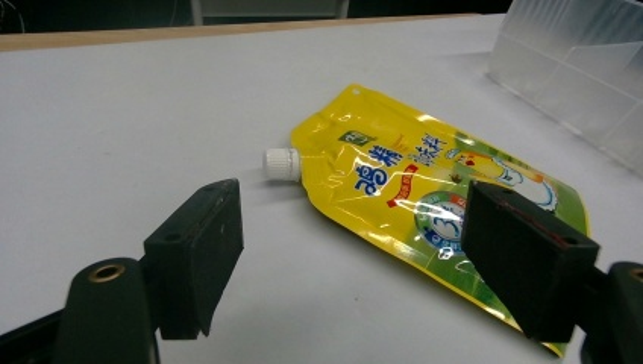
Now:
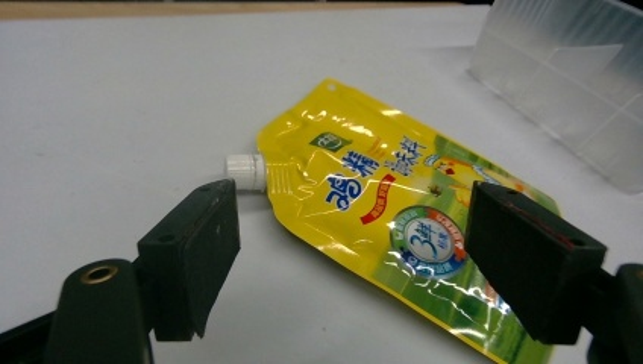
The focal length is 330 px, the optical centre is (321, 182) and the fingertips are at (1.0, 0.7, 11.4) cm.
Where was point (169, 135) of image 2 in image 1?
[213, 135]
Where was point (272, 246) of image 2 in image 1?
[308, 228]
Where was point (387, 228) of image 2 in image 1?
[412, 210]
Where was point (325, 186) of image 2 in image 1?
[354, 176]
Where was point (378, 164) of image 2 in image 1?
[401, 156]
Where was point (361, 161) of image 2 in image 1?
[386, 153]
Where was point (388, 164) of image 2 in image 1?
[411, 156]
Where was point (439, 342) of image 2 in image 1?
[463, 312]
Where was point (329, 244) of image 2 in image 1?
[360, 225]
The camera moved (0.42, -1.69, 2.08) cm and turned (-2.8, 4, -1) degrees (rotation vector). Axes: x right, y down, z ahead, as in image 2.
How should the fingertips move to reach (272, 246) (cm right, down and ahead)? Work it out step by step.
In image 1: (308, 228)
Lens distortion: small
Corrected for the turn = (308, 228) rotated by (2.8, -4, 1) degrees = (284, 211)
Disparity in y = 211 - 246 = -35 px
Pixels from centre = 211 - 182 = 29 px
Depth = (focal length * move down - pixels from centre * move ahead) / disparity = (330 * (-1.69) - 29 * 2.08) / (-35) = (-557.7 - 60.32) / (-35) = -618.02 / (-35) = 17.7 cm
Right of the camera = (x - centre x) * depth / focal length = (272 - 321) * 17.7 / 330 = -2.6 cm
Down from the camera = (y - centre y) * depth / focal length = (246 - 182) * 17.7 / 330 = 3.4 cm
Offset = (right, down, depth) - fingertips = (-2.6, 3.4, 17.7) - (1.0, 0.7, 11.4) = (-3.6, 2.7, 6.3) cm
Would closing now pinch that exact spot? no
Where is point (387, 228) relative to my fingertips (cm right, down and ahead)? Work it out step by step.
In image 1: (412, 210)
Lens distortion: small
Corrected for the turn = (412, 210) rotated by (2.8, -4, 1) degrees = (387, 195)
Disparity in y = 195 - 228 = -33 px
Pixels from centre = 195 - 182 = 13 px
Depth = (focal length * move down - pixels from centre * move ahead) / disparity = (330 * (-1.69) - 13 * 2.08) / (-33) = (-557.7 - 27.04) / (-33) = -584.74 / (-33) = 17.7 cm
Right of the camera = (x - centre x) * depth / focal length = (387 - 321) * 17.7 / 330 = 3.5 cm
Down from the camera = (y - centre y) * depth / focal length = (228 - 182) * 17.7 / 330 = 2.5 cm
Offset = (right, down, depth) - fingertips = (3.5, 2.5, 17.7) - (1.0, 0.7, 11.4) = (2.5, 1.8, 6.3) cm
Would closing now pinch that exact spot? no
